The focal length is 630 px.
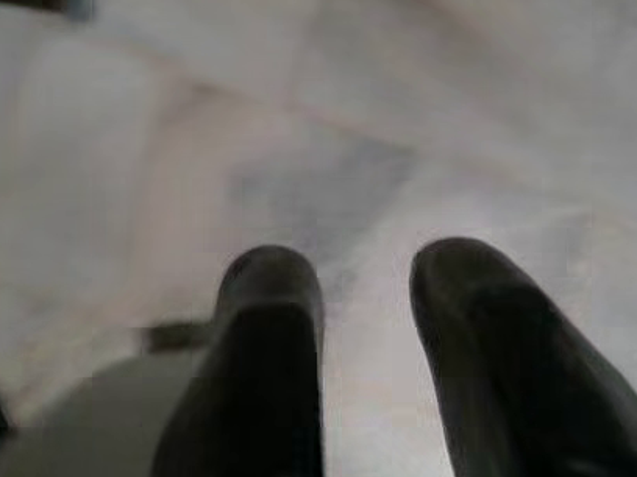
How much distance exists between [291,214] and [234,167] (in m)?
0.074

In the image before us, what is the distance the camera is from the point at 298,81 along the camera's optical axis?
63.9 centimetres

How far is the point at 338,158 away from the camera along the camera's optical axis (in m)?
0.638

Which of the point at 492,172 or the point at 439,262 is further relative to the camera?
the point at 492,172

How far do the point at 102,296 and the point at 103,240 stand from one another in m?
0.057

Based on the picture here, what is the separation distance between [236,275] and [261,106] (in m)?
0.564

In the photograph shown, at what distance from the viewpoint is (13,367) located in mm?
616

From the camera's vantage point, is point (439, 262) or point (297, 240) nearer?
point (439, 262)

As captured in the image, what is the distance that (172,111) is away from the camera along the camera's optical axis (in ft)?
2.076

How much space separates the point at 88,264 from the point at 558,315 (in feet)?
1.997

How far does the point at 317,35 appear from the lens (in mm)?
641

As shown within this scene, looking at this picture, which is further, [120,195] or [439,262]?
[120,195]

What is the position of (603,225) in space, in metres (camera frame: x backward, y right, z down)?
(-0.650, 0.291, -0.014)

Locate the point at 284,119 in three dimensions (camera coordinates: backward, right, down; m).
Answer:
(-0.637, -0.034, -0.121)

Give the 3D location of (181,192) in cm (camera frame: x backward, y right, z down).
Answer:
(-63.0, -13.8, -4.7)

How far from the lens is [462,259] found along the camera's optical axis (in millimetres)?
90

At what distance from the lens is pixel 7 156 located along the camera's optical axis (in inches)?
25.45

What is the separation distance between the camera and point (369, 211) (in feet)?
2.094

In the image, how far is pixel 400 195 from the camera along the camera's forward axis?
64.0 centimetres

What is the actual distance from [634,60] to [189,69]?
0.462 meters

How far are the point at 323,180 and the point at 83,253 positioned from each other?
255 millimetres
